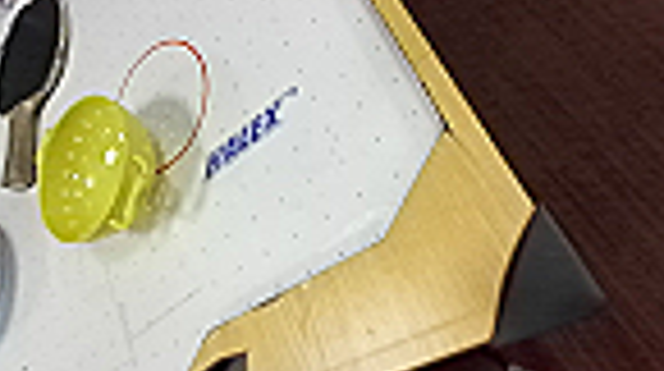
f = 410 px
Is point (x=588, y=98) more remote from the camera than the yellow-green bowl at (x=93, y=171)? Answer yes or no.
Yes

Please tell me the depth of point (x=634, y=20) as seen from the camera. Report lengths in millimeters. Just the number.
851

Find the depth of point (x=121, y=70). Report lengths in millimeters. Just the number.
392

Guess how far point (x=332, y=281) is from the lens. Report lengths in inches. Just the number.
9.3

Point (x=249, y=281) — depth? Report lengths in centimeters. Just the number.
26.8

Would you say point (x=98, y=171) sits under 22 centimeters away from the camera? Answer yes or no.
No

